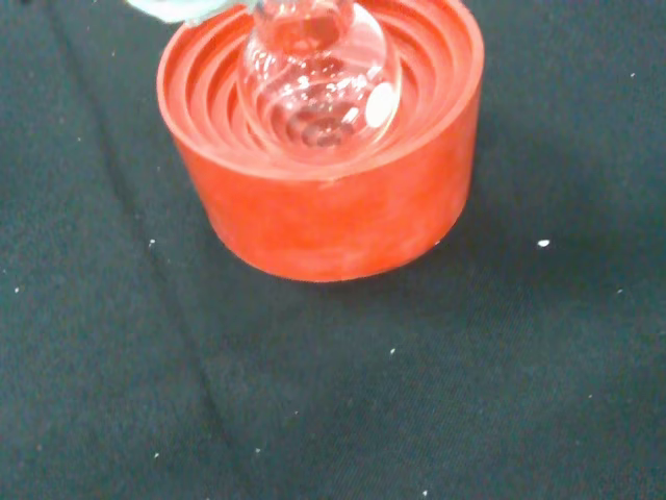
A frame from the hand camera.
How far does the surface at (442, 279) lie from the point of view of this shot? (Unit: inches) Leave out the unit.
7.6
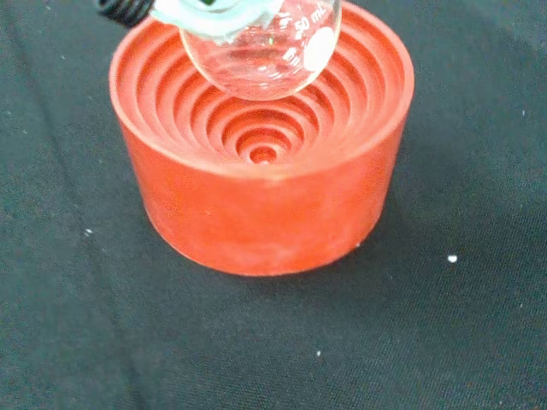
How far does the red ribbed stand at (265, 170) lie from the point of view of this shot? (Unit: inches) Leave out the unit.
5.4
